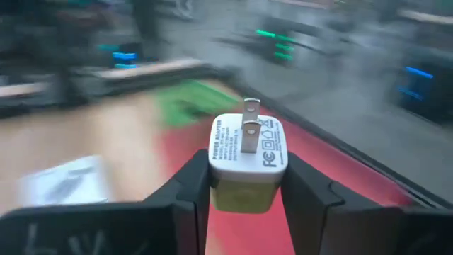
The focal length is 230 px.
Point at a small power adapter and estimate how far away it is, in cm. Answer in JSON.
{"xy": [248, 147], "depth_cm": 9.2}
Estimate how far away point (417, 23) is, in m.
2.452
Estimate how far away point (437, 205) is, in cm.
29.2
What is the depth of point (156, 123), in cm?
46.6
